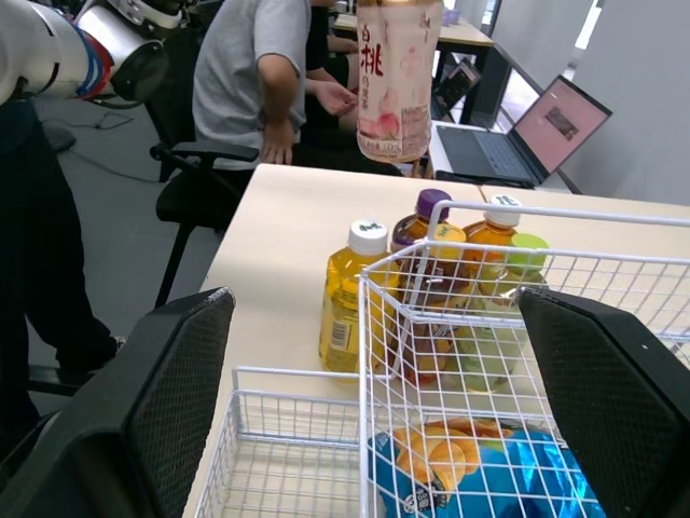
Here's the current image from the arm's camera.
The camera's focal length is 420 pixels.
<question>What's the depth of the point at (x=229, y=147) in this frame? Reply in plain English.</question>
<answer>Approximately 1043 millimetres.</answer>
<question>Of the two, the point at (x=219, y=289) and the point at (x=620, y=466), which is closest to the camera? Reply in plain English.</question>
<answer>That would be the point at (x=620, y=466).</answer>
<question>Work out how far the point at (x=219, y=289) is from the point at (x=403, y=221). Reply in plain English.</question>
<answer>Roughly 324 millimetres in a straight line.</answer>
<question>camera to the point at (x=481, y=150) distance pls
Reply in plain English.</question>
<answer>Somewhere near 1115 millimetres.</answer>
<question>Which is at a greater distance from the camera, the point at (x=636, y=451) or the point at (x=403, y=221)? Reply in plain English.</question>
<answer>It would be the point at (x=403, y=221).</answer>
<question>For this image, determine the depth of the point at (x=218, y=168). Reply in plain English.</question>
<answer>Roughly 1174 millimetres from the viewpoint.</answer>
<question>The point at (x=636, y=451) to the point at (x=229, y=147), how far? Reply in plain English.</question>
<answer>The distance is about 1081 millimetres.</answer>
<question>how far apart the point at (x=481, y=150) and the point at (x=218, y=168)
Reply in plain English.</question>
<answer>It comes to 719 millimetres.</answer>
